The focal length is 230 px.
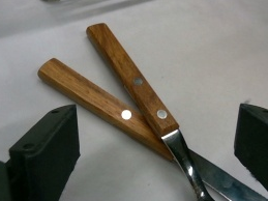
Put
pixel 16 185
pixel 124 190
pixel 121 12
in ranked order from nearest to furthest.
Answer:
1. pixel 16 185
2. pixel 124 190
3. pixel 121 12

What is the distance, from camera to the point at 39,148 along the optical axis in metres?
0.064

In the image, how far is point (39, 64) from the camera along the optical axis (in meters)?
0.152

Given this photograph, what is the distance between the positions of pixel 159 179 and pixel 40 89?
92mm

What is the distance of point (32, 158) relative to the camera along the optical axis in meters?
0.061

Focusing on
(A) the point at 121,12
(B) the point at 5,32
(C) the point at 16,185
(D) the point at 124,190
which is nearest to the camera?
(C) the point at 16,185

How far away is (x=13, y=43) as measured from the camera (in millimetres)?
156

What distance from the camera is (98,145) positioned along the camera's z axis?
13.4cm

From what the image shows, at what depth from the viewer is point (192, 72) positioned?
0.177m

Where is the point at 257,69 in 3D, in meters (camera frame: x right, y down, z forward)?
(0.108, -0.027, 0.194)

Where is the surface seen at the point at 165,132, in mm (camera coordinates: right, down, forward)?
(17, 18, 125)

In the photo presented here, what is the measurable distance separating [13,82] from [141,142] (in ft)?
0.291

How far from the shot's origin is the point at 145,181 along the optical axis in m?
0.129

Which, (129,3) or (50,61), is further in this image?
(129,3)

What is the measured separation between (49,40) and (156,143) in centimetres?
10.6

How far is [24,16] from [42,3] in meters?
0.020

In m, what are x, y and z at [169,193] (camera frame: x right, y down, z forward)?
(0.020, 0.053, 0.128)

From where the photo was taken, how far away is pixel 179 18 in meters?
0.206

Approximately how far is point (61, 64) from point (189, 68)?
9.7 centimetres

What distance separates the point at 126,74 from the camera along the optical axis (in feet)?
0.469

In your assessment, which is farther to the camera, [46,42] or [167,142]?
[46,42]

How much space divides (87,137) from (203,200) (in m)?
0.074

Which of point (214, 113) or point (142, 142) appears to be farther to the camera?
point (214, 113)
